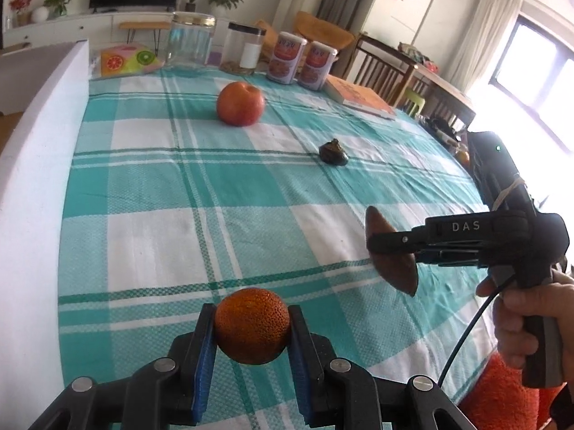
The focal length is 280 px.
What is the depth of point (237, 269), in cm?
22.1
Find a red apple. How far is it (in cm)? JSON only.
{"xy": [240, 103], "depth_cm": 33.8}
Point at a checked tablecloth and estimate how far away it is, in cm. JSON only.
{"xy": [186, 213], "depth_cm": 24.2}
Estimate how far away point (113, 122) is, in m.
0.309
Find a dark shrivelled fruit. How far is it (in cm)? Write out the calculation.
Pixel: (333, 152)
Edge pixels: (325, 142), (339, 166)
Size in pixels = √((339 − 325)² + (166 − 142)²) = 28 px
Physical size ≈ 3.7 cm
Depth = focal length × physical size / size in pixels = 280 × 3.7 / 28 = 37.0 cm
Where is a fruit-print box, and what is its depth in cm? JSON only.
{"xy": [127, 59], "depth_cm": 39.5}
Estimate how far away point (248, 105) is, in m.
0.342
